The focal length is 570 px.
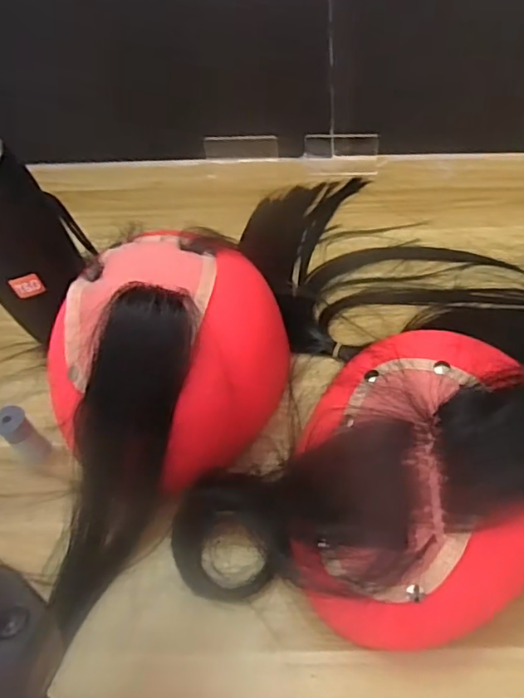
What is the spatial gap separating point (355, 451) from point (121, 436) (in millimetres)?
151

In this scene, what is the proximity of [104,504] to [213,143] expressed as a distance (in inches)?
16.92

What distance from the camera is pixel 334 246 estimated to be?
56.5cm

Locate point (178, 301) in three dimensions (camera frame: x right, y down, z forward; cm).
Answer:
(-5.2, -3.1, 37.3)

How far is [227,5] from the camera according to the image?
567 mm

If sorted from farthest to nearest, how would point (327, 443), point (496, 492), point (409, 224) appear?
point (409, 224)
point (327, 443)
point (496, 492)

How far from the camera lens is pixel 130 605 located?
0.388 meters

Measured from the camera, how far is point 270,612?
1.235ft

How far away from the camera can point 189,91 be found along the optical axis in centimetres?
61.5

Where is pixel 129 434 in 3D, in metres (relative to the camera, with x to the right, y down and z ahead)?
(-0.082, 0.053, 0.377)

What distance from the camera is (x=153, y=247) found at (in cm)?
41.1

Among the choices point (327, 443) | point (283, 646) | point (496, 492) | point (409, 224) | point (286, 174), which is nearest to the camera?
point (496, 492)

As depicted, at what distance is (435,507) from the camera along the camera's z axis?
287 millimetres

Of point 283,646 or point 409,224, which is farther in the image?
point 409,224

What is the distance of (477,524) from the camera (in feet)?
0.927

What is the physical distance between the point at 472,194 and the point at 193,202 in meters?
0.303

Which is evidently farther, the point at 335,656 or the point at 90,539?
the point at 90,539

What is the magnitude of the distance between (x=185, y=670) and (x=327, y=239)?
0.386m

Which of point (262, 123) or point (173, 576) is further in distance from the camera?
point (262, 123)

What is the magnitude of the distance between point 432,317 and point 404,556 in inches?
10.15

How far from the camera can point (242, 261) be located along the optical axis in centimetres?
43.2

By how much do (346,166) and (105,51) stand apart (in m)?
0.271

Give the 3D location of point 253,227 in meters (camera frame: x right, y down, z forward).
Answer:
(-0.007, -0.126, 0.588)
